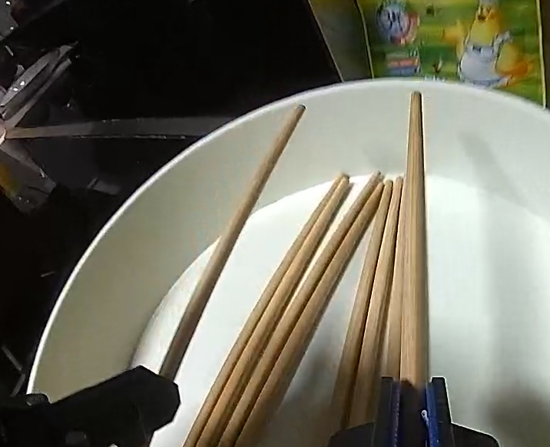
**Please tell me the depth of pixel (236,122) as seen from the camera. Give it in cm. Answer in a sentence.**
Looking through the camera, pixel (236,122) is about 26 cm away.

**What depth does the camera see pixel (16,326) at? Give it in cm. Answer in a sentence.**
The depth of pixel (16,326) is 31 cm.

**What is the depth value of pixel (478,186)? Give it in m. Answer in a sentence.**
From where the picture was taken, pixel (478,186) is about 0.22 m away.

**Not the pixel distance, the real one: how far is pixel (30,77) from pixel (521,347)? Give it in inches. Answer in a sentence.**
The estimated distance from pixel (521,347) to pixel (30,77) is 47 in.

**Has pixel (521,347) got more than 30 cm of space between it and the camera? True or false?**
false

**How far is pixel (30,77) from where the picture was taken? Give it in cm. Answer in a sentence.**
In this image, the depth of pixel (30,77) is roughly 102 cm.

